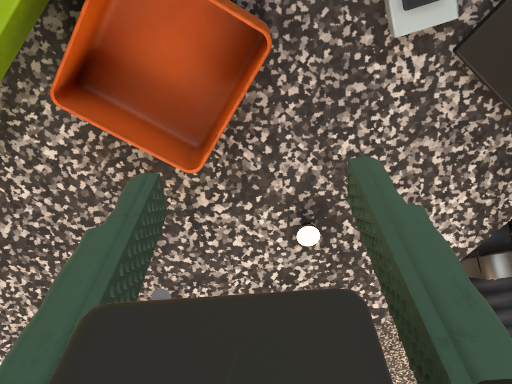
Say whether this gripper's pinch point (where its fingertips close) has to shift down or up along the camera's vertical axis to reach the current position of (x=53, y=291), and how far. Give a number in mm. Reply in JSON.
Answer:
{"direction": "down", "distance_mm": 25}

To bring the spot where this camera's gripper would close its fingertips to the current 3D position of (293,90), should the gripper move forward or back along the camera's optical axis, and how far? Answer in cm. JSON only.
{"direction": "forward", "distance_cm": 18.2}

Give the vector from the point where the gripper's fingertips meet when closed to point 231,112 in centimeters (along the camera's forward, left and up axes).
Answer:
(13.8, 1.6, 5.0)

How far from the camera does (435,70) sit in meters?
0.344

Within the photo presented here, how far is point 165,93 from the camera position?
1.139ft

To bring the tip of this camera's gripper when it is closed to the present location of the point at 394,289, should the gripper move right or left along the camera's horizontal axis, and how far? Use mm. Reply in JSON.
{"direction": "right", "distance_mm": 33}

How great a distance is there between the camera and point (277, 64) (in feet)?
1.122

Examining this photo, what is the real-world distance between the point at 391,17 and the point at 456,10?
0.142ft

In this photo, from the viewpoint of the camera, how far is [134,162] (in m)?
0.376

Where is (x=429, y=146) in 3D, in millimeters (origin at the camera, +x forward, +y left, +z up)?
(371, -138, 36)

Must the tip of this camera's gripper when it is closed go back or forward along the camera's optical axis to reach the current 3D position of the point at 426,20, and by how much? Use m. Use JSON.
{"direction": "forward", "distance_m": 0.147}

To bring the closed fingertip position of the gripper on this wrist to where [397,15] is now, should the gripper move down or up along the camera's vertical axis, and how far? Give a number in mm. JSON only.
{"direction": "up", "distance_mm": 117}

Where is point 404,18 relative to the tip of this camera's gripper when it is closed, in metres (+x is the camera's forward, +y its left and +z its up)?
(0.146, -0.101, 0.115)

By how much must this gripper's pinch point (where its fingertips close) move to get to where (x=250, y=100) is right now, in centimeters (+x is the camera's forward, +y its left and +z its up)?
(18.5, 0.4, 6.7)

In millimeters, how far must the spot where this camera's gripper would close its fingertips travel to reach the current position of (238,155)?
207

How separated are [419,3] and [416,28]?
17 mm

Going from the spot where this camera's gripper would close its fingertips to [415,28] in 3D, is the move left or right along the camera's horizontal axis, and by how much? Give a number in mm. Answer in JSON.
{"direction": "right", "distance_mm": 109}

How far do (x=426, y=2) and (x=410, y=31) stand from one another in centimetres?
2.0

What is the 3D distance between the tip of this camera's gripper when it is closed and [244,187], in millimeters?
218

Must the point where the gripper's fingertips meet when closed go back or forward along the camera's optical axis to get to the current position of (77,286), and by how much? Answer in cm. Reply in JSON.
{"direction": "back", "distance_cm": 6.2}
